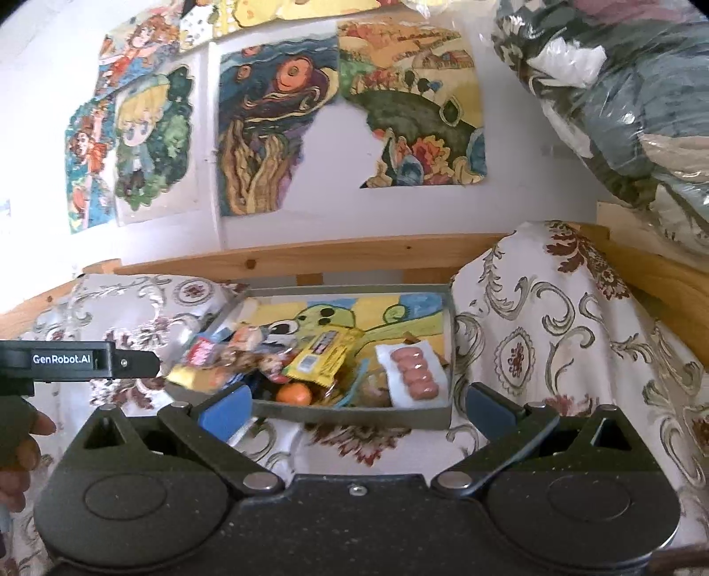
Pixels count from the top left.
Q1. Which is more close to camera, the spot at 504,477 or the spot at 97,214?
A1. The spot at 504,477

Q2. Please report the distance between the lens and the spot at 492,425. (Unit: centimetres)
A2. 9.9 cm

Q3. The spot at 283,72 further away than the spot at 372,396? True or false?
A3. True

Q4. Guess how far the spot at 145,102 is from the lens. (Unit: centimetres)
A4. 54.7 cm

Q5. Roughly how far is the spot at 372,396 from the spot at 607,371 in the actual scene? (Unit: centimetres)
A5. 22.4 cm

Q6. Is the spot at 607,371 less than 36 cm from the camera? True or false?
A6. True

